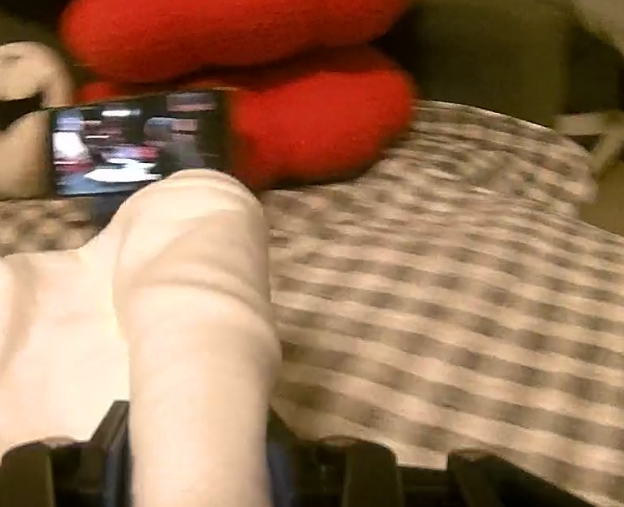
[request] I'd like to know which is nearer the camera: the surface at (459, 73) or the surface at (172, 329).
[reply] the surface at (172, 329)
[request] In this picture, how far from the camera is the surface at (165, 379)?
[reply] about 122 millimeters
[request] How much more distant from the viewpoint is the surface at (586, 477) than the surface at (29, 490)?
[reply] about 189 millimeters
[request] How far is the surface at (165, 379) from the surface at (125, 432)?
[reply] about 15 millimeters
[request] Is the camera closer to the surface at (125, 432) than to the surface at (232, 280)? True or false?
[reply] true
